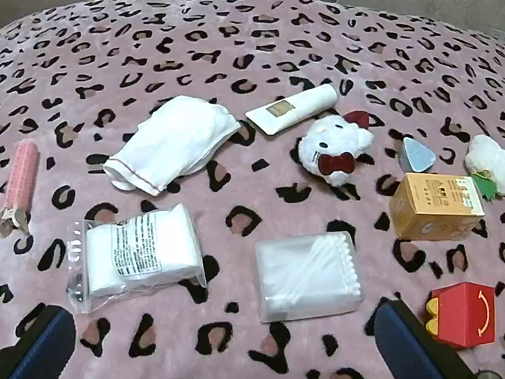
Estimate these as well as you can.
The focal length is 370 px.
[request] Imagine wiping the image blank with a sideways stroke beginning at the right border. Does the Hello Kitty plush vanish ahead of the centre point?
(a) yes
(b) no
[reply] a
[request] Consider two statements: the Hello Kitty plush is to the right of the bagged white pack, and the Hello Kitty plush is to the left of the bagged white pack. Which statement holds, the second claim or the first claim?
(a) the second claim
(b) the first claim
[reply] b
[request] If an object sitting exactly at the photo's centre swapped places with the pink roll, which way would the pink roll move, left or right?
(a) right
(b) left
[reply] a
